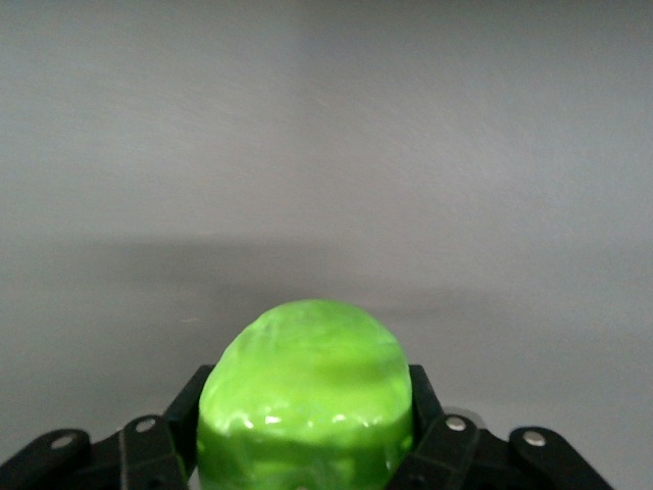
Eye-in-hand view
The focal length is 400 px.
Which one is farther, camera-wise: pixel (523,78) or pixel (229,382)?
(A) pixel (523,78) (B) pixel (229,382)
A
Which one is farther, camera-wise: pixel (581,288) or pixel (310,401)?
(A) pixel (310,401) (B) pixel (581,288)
B
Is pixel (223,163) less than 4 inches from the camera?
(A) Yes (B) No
B
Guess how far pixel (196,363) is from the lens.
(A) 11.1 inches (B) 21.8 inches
A
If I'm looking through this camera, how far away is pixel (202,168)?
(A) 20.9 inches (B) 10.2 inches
B
